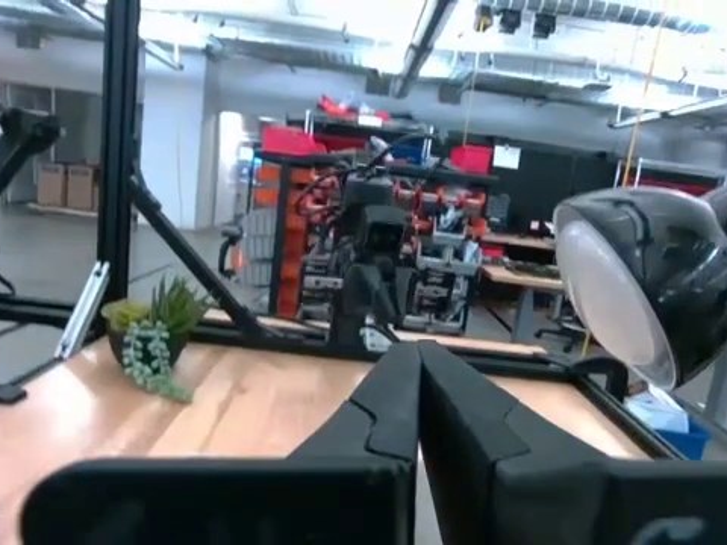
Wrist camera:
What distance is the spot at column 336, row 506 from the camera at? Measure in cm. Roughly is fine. 3 cm
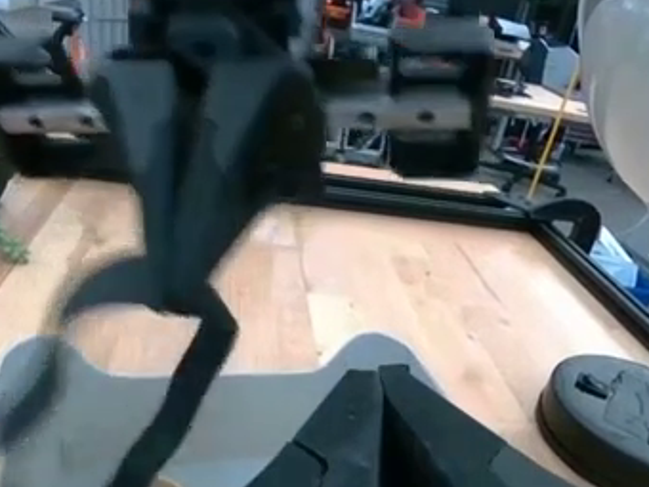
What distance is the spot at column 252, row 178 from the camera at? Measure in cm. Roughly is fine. 19 cm
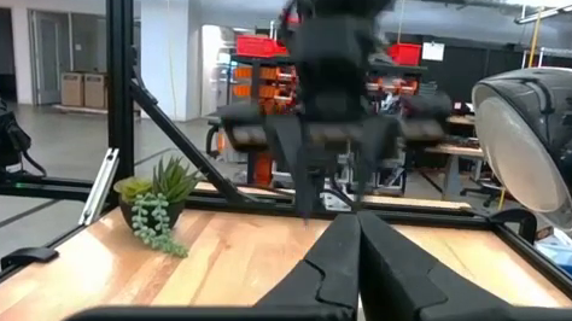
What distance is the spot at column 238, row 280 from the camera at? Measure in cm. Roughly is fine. 52 cm
